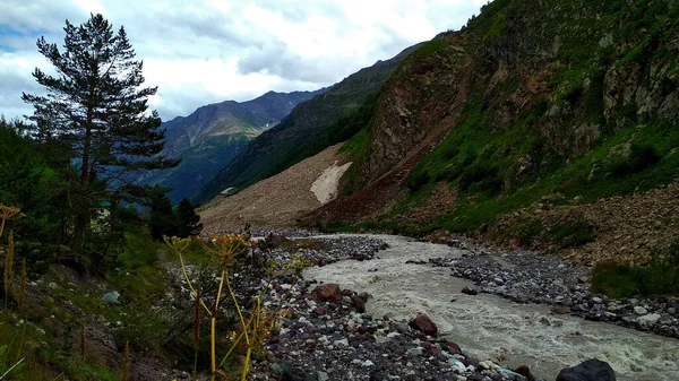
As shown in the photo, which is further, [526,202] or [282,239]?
[282,239]

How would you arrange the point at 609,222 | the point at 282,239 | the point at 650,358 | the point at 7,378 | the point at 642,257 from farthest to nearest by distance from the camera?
the point at 282,239 → the point at 609,222 → the point at 642,257 → the point at 650,358 → the point at 7,378

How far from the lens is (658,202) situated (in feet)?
60.1

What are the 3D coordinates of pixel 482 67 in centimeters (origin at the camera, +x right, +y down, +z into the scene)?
(2035, -1753, 6231)

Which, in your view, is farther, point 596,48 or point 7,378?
point 596,48

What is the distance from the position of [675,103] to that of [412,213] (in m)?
22.8

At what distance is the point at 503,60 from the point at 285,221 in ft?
112

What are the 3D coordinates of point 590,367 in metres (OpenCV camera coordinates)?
(5.10, 3.62, 8.92)

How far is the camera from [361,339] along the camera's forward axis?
1115 cm

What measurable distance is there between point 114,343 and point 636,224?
62.1 feet

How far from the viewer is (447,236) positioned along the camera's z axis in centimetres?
3155

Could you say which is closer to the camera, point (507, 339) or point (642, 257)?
point (507, 339)

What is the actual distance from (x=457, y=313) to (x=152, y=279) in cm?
1145

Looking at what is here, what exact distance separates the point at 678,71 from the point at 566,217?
35.0ft

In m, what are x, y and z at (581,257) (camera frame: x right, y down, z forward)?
(10.29, 2.84, 18.67)

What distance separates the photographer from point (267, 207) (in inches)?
2655

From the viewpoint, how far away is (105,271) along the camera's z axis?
588 inches

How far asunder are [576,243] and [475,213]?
41.2 ft

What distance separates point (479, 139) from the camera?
47438 mm

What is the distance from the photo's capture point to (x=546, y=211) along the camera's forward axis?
80.8 ft

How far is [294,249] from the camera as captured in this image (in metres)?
31.0

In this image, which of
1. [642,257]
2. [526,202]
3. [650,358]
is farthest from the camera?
[526,202]

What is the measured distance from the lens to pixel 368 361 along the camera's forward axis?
9.73 metres
